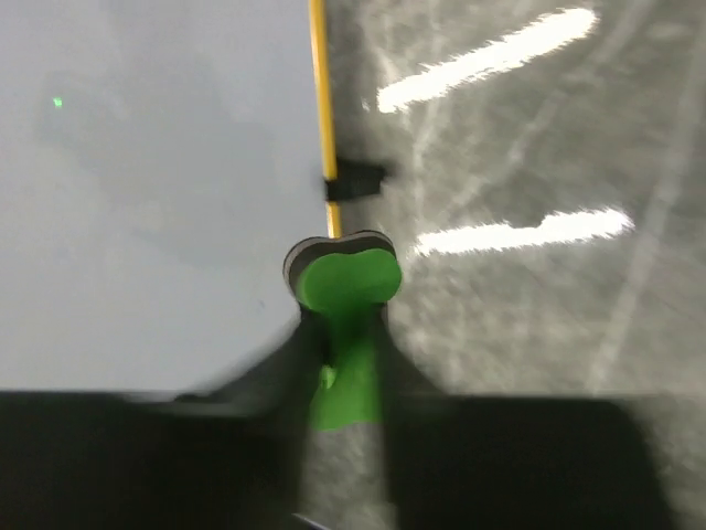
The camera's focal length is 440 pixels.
**Question:** Compare the depth of the spot at (400,172) and the spot at (449,98). Which is farther?
**Answer:** the spot at (400,172)

**Question:** From the camera, how far is the spot at (18,288)?
**Answer:** 18.8 cm

**Question:** How much distance separates the camera from the spot at (298,334)?
**Answer:** 11.6 cm

**Question:** Are the camera and the spot at (425,447) separated by more than 10 cm?
**Answer:** no

**Question:** Who's closer to the camera, the spot at (355,363) or the spot at (151,82)?
**Answer:** the spot at (355,363)

